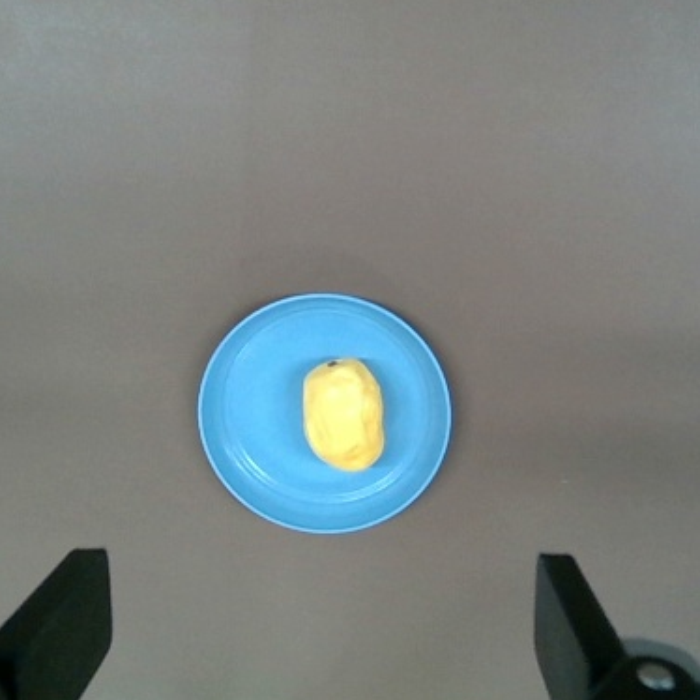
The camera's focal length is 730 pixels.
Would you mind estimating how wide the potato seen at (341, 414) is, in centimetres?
6.0 cm.

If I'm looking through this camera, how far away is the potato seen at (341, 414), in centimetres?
54.3 cm.

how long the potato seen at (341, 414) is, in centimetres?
8.4 cm.

